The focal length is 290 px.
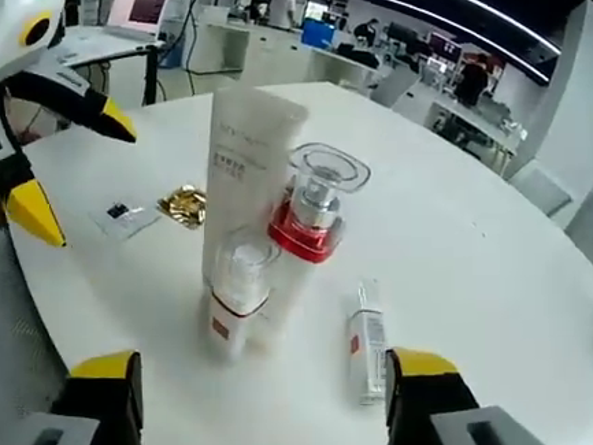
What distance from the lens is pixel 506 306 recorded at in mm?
355

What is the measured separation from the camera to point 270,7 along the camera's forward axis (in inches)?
144.18

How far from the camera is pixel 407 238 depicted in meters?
0.404

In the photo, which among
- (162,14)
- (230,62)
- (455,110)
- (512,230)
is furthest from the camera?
(230,62)

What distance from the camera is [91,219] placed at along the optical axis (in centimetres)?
27.3

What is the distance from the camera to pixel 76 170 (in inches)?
12.88

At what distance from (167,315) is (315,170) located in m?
0.182

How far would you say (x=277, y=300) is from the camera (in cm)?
18.1

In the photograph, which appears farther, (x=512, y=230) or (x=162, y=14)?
(x=512, y=230)

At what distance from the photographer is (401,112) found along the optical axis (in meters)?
2.032

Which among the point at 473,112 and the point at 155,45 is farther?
the point at 473,112

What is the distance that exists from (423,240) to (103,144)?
538 millimetres

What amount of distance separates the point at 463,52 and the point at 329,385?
5347 mm

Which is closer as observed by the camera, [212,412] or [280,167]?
[280,167]

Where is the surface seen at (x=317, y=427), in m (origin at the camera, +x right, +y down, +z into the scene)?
(0.021, 0.160, 0.185)

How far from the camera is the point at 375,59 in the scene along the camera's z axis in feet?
7.270

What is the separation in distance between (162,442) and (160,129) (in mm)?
485

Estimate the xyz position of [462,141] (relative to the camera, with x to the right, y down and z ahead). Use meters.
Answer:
(1.969, -0.939, 2.918)

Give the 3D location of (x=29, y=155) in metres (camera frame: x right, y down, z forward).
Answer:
(-0.442, -0.118, 0.321)

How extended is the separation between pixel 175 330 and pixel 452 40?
18.133 ft

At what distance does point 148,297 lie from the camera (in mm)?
230

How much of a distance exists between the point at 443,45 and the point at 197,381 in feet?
17.710

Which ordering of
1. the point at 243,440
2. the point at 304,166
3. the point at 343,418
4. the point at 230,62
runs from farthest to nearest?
the point at 230,62 > the point at 343,418 > the point at 243,440 > the point at 304,166
